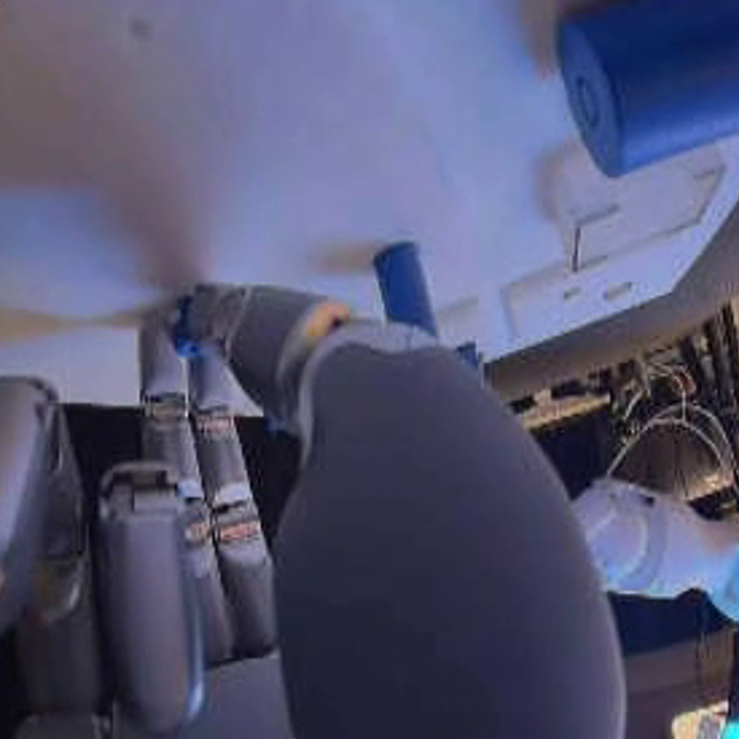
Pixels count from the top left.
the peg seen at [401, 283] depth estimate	0.119 metres
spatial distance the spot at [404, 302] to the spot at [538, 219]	0.080 metres
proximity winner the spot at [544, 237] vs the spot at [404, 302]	The spot at [404, 302]
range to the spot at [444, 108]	0.092 metres
